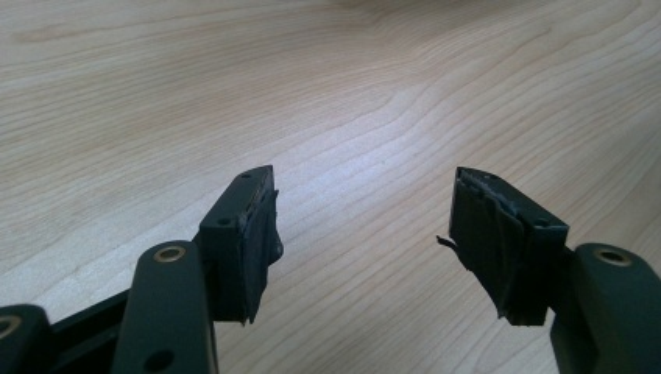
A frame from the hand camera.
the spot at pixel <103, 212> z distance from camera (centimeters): 13
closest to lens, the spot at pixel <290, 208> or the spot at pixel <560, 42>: spot at pixel <290, 208>
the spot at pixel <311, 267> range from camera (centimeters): 14
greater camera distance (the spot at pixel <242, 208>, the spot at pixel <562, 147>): spot at pixel <562, 147>
